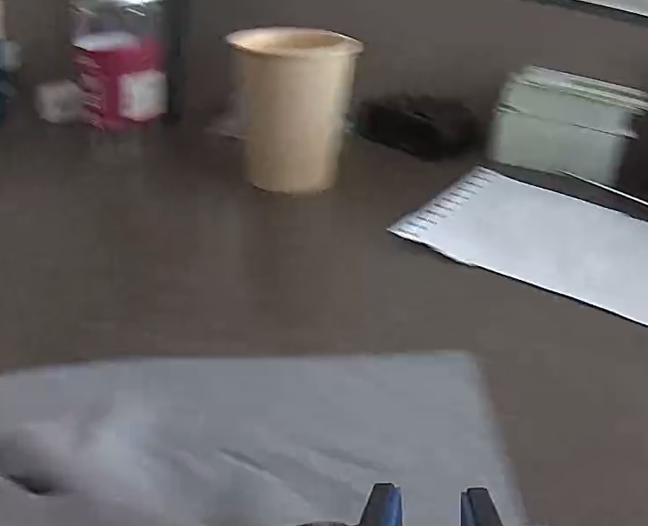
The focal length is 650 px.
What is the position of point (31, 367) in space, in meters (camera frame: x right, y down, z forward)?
(-0.128, 0.041, 0.258)

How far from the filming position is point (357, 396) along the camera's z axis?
247mm

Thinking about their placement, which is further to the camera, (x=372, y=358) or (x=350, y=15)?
(x=350, y=15)

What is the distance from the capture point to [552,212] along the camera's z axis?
402 mm

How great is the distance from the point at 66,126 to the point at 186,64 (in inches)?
4.85

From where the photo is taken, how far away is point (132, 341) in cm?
27.6

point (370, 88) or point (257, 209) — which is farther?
point (370, 88)

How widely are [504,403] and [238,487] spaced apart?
4.27 inches

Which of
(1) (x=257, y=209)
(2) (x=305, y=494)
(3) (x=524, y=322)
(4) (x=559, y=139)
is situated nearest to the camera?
(2) (x=305, y=494)

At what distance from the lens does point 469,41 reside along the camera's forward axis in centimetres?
49.6

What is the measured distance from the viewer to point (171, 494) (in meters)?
0.20

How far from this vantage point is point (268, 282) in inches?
12.50

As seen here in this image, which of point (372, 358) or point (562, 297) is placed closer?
point (372, 358)

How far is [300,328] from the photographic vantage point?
286mm

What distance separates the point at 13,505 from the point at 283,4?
461 mm

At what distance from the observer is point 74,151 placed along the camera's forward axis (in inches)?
19.29

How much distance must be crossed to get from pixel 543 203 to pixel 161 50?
0.29m

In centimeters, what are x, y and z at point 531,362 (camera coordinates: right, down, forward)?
(8.9, 4.2, 26.6)

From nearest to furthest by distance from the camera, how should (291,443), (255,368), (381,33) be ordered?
(291,443), (255,368), (381,33)

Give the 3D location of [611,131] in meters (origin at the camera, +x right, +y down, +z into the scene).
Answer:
(0.206, -0.101, 0.437)

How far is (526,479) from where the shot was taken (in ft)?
0.68

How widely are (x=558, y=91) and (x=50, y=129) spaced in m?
0.43

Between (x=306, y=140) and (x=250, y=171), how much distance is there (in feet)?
0.16
